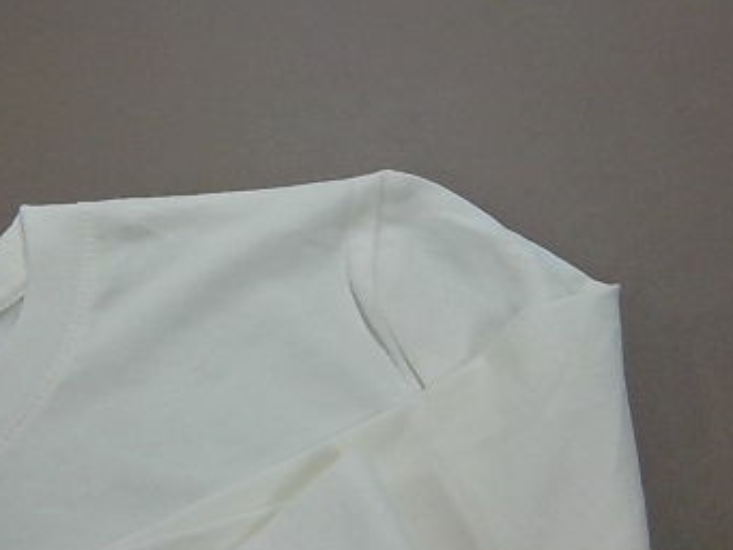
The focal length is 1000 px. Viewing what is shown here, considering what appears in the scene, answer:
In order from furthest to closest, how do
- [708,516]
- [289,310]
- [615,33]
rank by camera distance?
1. [615,33]
2. [289,310]
3. [708,516]

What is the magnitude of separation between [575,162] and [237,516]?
0.605 ft

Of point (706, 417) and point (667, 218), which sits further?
point (667, 218)

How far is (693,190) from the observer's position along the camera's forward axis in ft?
1.238

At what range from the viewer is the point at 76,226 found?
14.61 inches

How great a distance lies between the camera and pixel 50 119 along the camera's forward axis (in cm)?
40.3

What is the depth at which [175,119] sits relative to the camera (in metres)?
0.402

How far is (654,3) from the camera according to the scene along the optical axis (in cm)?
43.4

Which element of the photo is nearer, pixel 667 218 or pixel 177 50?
pixel 667 218

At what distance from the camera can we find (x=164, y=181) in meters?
0.385

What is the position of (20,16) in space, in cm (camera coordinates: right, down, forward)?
(-15.6, -11.6, 43.9)

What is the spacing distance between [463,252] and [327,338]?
5.9cm

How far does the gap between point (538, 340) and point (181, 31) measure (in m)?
0.212

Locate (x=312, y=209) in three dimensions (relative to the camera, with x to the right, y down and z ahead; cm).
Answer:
(-2.0, -2.5, 37.5)

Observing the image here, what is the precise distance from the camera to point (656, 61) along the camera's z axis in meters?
0.415

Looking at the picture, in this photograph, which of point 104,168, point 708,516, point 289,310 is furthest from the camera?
point 104,168

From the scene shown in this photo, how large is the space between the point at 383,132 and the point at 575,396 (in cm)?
13.5

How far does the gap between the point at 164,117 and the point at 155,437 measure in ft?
0.465

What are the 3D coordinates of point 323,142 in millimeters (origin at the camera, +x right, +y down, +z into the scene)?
(-17, -53, 394)

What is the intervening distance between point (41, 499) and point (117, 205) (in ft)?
0.378

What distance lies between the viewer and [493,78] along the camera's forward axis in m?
0.412

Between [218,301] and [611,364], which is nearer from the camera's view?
[611,364]

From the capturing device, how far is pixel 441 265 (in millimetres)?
359
